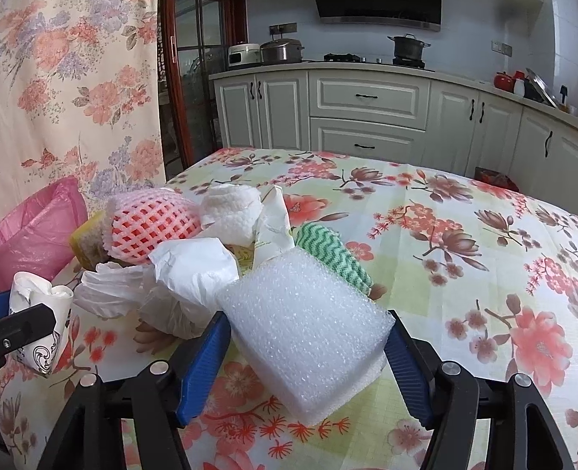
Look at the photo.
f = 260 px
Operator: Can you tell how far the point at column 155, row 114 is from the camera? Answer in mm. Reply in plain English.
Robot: From the viewpoint of this photo, the point at column 155, row 114 is 635 mm away.
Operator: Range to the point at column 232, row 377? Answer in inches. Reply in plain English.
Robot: Seen from the camera, the point at column 232, row 377 lies at a depth of 5.9 in.
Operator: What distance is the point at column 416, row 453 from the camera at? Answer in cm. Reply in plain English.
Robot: The distance between the lens and the point at column 416, row 453 is 9.4 cm.
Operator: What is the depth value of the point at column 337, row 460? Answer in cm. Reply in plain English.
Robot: In camera coordinates, the point at column 337, row 460 has a depth of 10.0 cm.
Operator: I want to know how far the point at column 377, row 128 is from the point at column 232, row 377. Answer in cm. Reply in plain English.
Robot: The estimated distance from the point at column 232, row 377 to the point at column 377, row 128 is 159.7 cm.
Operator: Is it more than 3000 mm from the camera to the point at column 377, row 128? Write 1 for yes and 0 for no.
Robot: 0
